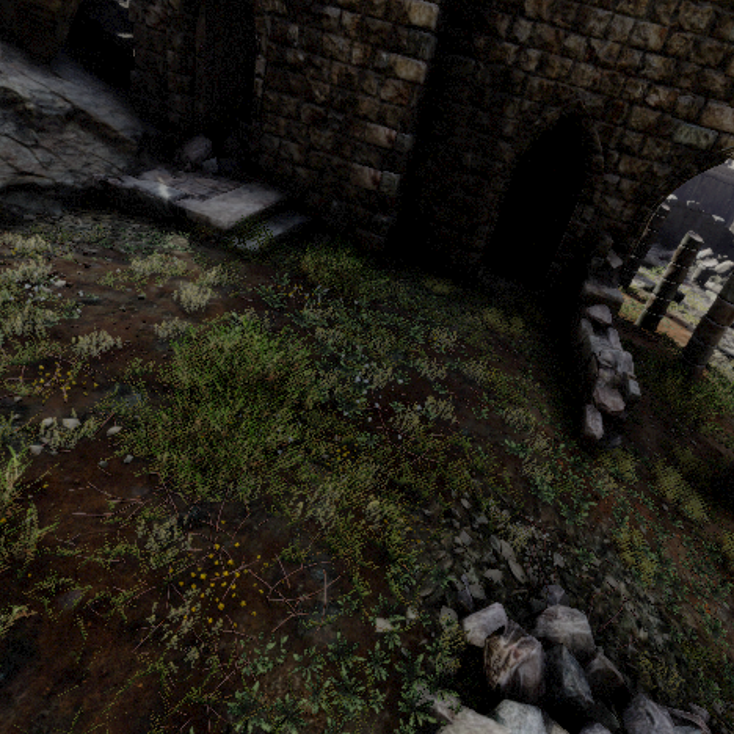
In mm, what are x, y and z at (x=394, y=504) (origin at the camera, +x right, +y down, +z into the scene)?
(290, 1306, 4991)

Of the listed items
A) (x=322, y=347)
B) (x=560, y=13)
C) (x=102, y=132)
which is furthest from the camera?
(x=102, y=132)

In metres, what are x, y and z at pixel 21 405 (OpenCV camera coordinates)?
(-3.08, 0.31, 4.84)

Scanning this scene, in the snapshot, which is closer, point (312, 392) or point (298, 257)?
point (312, 392)

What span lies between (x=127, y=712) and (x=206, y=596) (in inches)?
30.2

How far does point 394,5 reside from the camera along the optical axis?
8040 mm

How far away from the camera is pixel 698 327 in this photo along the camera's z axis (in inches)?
406

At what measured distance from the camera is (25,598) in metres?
3.56

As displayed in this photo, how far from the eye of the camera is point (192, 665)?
3.65 m

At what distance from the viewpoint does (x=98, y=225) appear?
7.90m

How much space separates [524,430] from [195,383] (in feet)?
14.6

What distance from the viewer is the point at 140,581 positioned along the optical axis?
12.7 ft

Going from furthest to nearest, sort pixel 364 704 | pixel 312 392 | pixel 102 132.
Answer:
pixel 102 132 > pixel 312 392 > pixel 364 704

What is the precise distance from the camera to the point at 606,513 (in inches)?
259

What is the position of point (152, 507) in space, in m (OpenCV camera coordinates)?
(-1.69, 1.10, 4.29)

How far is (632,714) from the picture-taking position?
4622mm

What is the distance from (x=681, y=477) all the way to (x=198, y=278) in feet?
27.8

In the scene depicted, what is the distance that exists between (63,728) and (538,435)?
575 cm

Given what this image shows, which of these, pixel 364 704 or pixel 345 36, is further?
pixel 345 36

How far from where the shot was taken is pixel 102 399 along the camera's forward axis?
4971mm

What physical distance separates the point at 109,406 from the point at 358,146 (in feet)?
22.5

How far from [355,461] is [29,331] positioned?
3761 millimetres

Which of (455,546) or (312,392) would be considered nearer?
(455,546)
